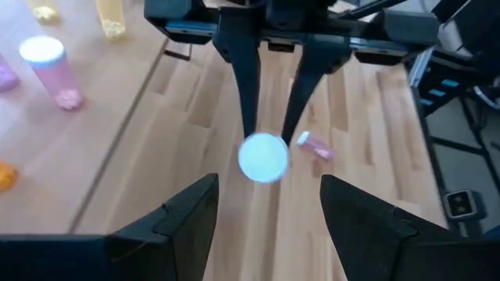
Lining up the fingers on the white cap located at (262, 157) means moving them 0.004m left and 0.003m up.
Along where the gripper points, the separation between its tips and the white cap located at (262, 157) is 0.024m.
